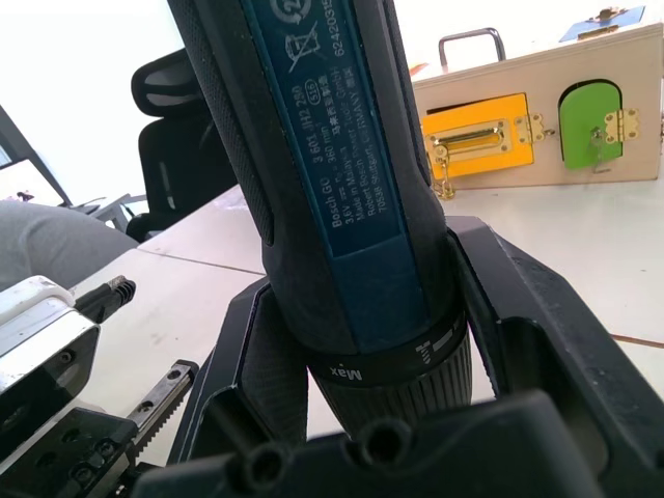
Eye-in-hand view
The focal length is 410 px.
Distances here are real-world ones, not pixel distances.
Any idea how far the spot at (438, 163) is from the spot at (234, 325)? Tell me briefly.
About 398 mm apart.
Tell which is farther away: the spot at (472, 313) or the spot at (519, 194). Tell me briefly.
My answer is the spot at (519, 194).
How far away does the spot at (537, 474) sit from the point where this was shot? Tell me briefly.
Around 38 mm.
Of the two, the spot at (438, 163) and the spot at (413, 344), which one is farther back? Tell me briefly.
The spot at (438, 163) is deeper.
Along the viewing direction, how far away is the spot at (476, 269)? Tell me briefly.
I'd say 64 mm.
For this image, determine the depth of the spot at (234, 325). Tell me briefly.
Around 72 mm.
